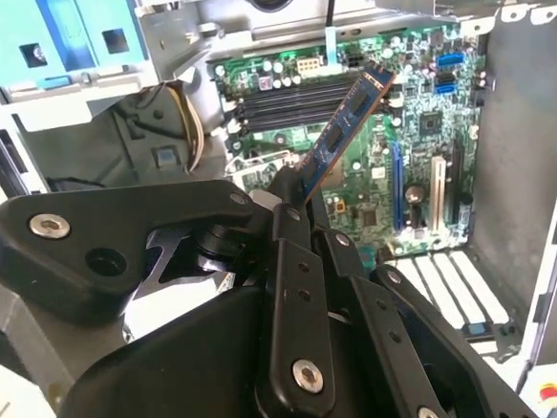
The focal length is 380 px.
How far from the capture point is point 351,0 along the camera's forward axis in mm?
323

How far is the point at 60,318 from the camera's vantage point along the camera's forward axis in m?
0.066

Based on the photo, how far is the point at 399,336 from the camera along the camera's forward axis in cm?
8.3

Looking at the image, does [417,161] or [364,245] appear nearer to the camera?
[417,161]

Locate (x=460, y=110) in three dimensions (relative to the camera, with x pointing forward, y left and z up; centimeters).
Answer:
(35.7, -17.6, 9.5)

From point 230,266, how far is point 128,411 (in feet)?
0.202

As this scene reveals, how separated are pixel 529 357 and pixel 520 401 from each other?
277 mm

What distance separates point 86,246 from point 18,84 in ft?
0.612

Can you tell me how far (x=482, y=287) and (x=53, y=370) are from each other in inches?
16.21

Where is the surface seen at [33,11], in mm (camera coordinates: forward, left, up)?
(179, 117, 94)

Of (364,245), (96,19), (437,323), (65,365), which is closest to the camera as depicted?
(65,365)

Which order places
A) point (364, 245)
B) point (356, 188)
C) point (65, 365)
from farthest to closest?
point (364, 245) → point (356, 188) → point (65, 365)

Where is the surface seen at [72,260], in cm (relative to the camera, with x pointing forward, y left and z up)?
(6.6, 3.6, -0.9)

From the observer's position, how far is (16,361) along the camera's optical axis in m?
0.074

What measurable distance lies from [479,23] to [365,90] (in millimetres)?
111

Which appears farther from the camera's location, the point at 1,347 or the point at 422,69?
the point at 422,69

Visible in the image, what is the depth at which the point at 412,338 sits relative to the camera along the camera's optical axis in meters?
0.100

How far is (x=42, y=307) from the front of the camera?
0.216 feet

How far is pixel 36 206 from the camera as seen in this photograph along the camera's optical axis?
7.2 cm

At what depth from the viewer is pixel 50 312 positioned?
0.216 ft

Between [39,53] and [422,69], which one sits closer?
[39,53]

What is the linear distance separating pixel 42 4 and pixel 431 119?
319mm

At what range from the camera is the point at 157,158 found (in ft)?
1.288
